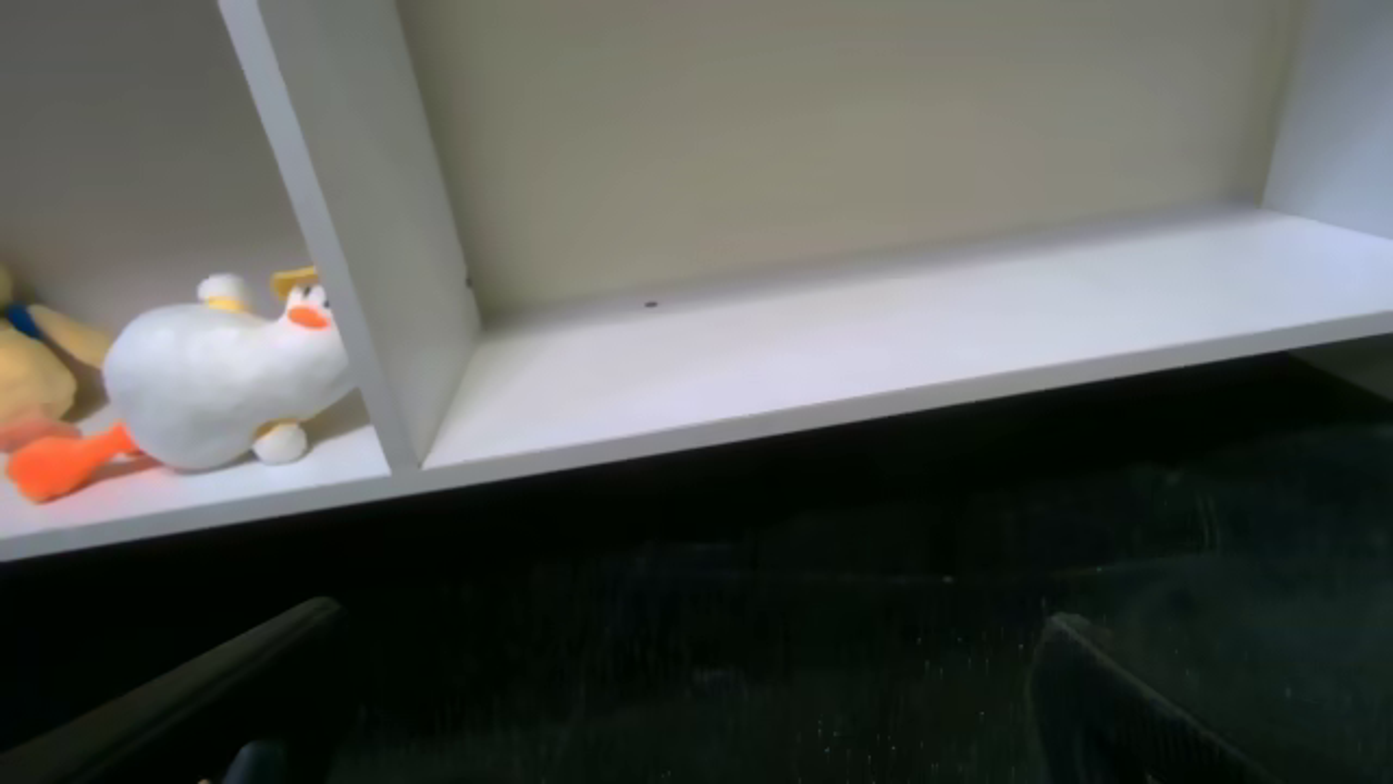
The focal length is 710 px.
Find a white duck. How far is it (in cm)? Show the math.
Position in the image: (218, 382)
Opposite edges: (160, 308), (186, 470)
Size in pixels = √((186 - 160)² + (470 - 308)²) = 164 px
True size ≈ 7.1 cm
Depth = focal length × true size / size in pixels = 710 × 7.1 / 164 = 30.7 cm
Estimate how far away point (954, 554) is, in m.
0.326
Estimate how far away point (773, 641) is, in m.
0.299
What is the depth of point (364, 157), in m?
0.297
